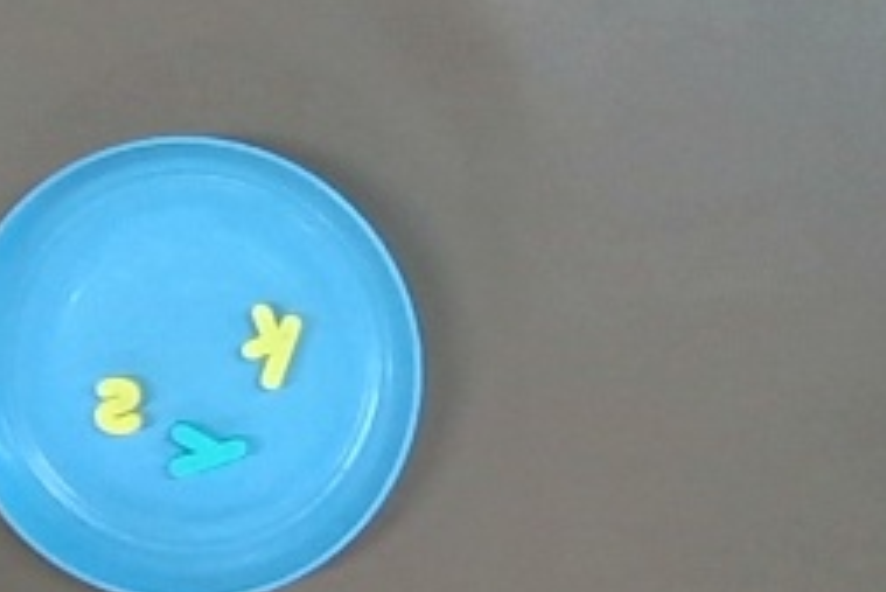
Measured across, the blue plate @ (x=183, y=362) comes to 20 cm.
